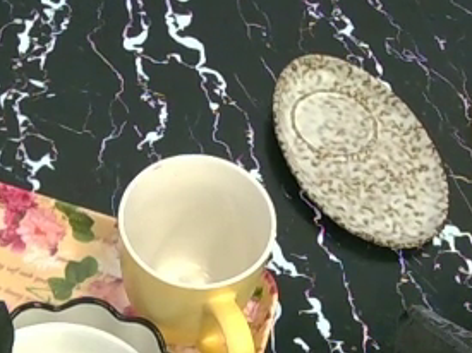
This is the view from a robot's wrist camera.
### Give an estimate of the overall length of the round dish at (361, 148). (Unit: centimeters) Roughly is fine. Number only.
17

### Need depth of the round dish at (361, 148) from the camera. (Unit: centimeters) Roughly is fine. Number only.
50

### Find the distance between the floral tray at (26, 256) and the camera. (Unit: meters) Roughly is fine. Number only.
0.43

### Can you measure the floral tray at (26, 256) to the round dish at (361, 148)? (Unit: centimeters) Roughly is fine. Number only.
25

